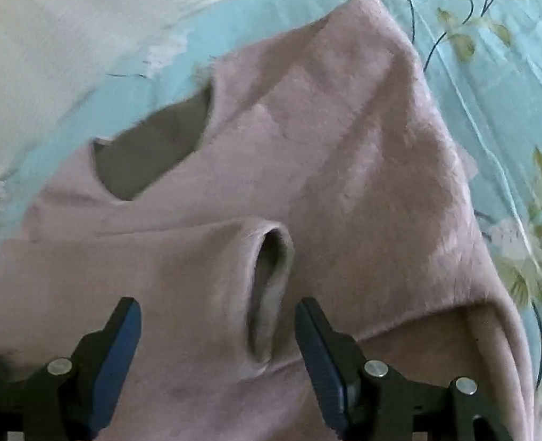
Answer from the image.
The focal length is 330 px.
Q: i need the depth for the point at (142, 94)
[cm] Number only.
A: 31.7
Q: Quick one: how much further out is the point at (49, 197) than the point at (405, 366) (cm)? Number only.
A: 22.6
Q: What's the range from the camera to the point at (250, 80) (cm)? Number only.
A: 24.6
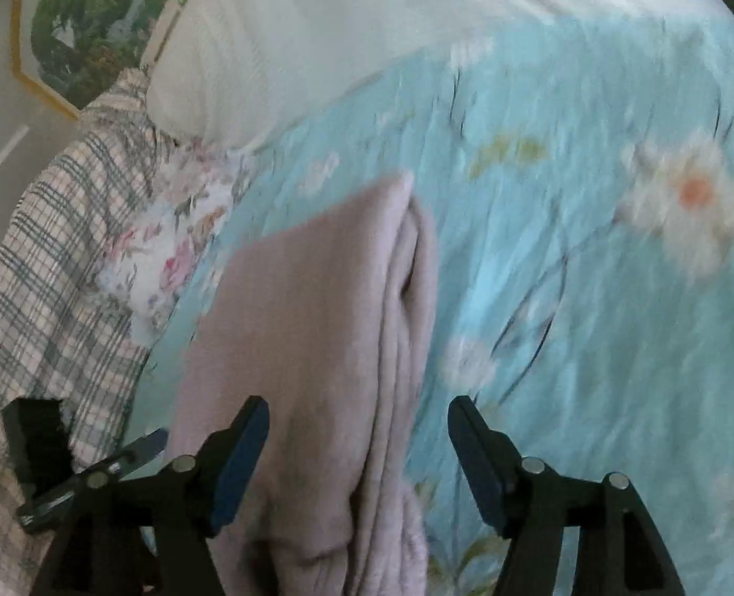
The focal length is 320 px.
Q: i need the depth for the point at (415, 172)
[cm] Number only.
A: 26.8
Q: Quick one: how much further out is the point at (442, 399) than the point at (128, 491) (cm)? Number only.
A: 10.4
Q: What's the range from the camera to the point at (124, 131) (cm)? Number only.
A: 52.3
